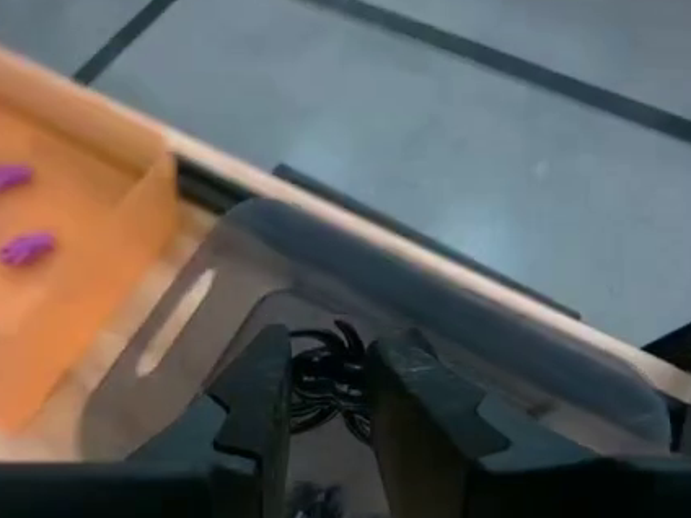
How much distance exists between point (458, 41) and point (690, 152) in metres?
0.653

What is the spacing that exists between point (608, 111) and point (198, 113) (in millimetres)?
1080

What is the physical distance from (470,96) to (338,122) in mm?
361

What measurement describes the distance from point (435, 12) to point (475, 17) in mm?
114

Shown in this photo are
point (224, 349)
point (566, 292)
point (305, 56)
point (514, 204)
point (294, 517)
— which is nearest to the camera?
point (294, 517)

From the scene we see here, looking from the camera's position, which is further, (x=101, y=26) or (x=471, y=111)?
(x=101, y=26)

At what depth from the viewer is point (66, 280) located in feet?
0.795

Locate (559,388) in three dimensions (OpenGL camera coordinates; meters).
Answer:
(0.106, -0.065, -0.277)

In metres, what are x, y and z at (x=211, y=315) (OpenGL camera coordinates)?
(-0.079, -0.033, -0.303)

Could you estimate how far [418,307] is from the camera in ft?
0.956

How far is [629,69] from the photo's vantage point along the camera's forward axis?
150.6 centimetres

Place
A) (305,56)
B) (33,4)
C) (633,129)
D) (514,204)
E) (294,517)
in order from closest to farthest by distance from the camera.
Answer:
(294,517), (514,204), (633,129), (305,56), (33,4)

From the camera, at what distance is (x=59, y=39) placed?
1.562 metres

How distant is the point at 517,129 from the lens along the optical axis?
1413mm

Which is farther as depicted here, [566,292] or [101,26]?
[101,26]

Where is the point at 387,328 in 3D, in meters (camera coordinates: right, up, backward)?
(0.022, -0.039, -0.301)

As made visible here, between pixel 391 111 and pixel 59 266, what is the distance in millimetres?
1227

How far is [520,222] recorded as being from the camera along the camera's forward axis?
4.234 ft

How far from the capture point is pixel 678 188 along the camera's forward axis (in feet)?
4.391

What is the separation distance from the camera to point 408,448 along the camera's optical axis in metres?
0.081

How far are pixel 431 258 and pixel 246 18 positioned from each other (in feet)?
4.979

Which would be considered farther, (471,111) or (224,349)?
(471,111)

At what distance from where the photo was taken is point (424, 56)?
5.013 feet
